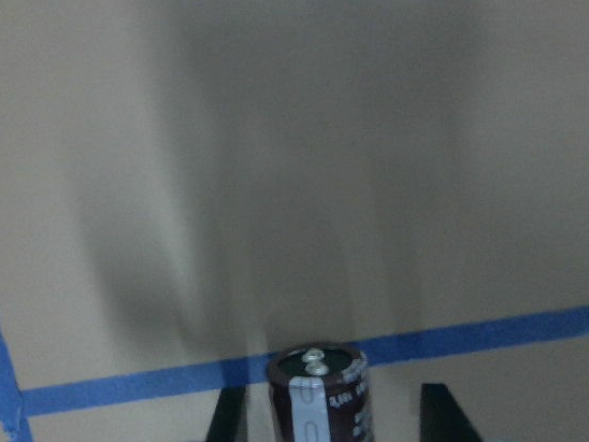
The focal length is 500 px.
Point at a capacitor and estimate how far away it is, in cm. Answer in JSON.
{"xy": [317, 381], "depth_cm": 14.3}
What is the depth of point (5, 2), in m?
0.158
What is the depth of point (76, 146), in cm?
16.4
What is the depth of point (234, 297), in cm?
16.9
